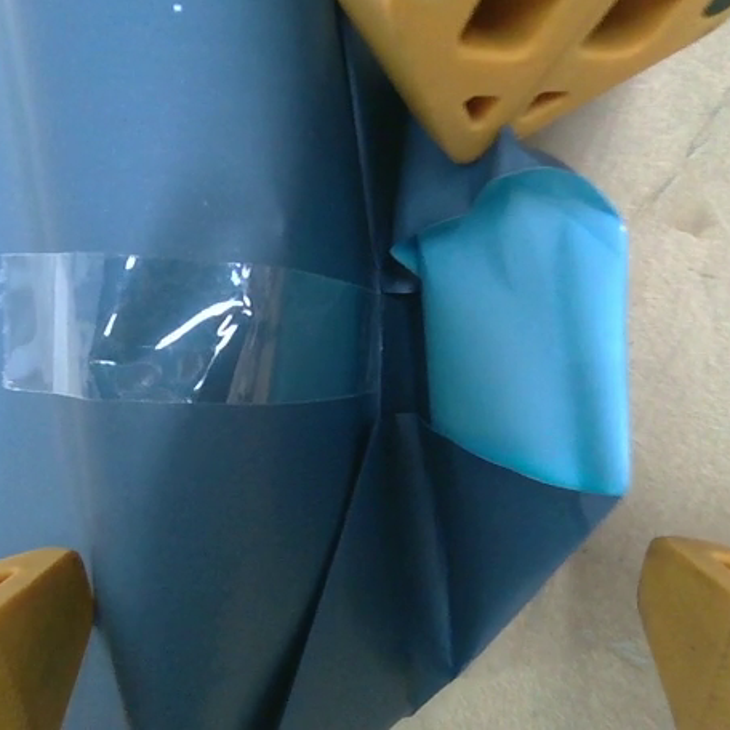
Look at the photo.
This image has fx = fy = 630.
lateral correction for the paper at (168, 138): left
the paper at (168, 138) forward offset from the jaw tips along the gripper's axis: 1.6 centimetres
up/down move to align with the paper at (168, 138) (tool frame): 6.0 centimetres up
